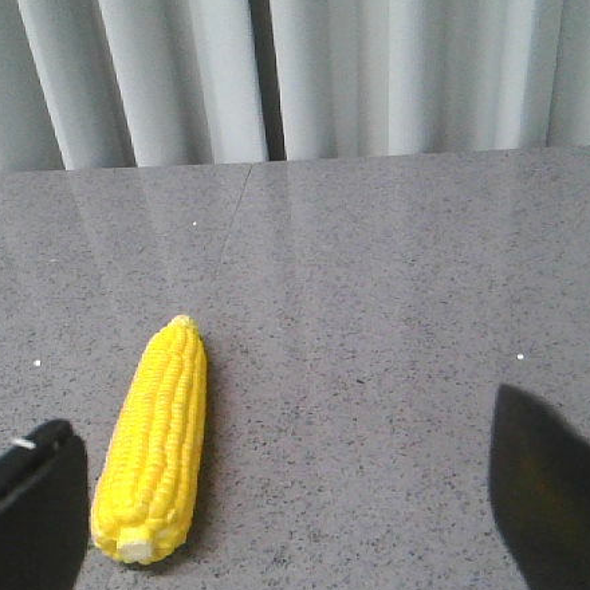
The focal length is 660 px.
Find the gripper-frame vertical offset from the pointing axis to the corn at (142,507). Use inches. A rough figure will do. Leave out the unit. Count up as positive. -5
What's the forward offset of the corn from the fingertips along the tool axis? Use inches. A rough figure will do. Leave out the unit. 6
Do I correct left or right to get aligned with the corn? left
